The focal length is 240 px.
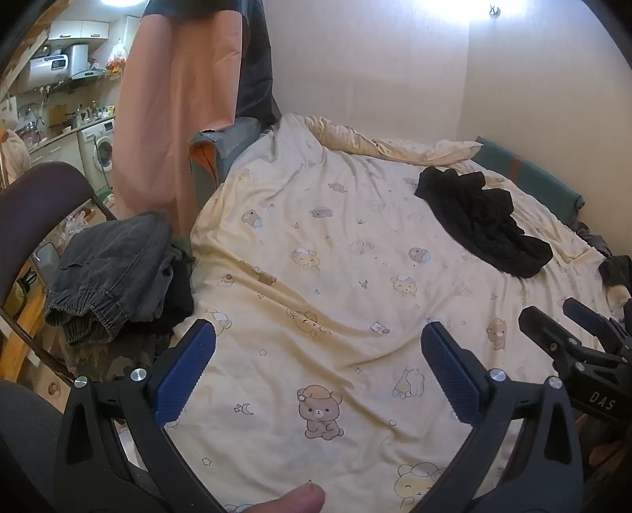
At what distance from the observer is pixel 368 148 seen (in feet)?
3.532

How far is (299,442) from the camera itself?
20.1cm

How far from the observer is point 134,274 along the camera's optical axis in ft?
0.892

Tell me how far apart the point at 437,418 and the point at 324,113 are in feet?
5.608

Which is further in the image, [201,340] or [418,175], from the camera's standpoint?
[418,175]

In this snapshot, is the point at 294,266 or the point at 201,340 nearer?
the point at 201,340

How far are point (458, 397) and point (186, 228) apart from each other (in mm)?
794

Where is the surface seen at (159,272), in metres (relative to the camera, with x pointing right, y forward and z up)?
(-0.231, 0.304, -0.027)

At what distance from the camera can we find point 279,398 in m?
0.242

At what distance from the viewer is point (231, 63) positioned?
0.456m

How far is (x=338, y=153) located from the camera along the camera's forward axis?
3.461ft

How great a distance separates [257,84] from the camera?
0.805 m

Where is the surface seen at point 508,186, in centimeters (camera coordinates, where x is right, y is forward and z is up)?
(89.2, 83.9, 31.6)

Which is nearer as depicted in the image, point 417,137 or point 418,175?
point 418,175

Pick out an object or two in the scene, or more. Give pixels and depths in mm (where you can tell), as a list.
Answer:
- bear-print duvet (316, 276): 416 mm
- chair (35, 189)

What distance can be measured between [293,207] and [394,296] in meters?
0.326

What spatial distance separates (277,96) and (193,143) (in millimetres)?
1248

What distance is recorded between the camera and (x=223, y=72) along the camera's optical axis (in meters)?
0.464
